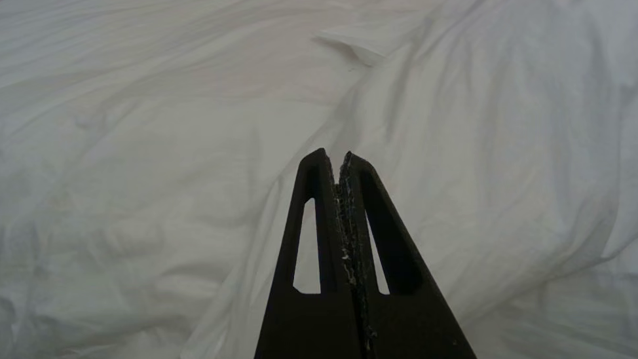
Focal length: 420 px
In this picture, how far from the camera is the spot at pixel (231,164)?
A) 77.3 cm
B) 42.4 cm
B

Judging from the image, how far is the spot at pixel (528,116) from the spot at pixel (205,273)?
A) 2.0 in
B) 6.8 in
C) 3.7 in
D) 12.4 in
D

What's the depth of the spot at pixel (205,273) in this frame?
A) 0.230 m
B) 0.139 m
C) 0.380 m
C

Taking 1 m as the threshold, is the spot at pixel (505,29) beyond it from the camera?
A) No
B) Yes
A

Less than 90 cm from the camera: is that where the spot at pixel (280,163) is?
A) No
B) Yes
B

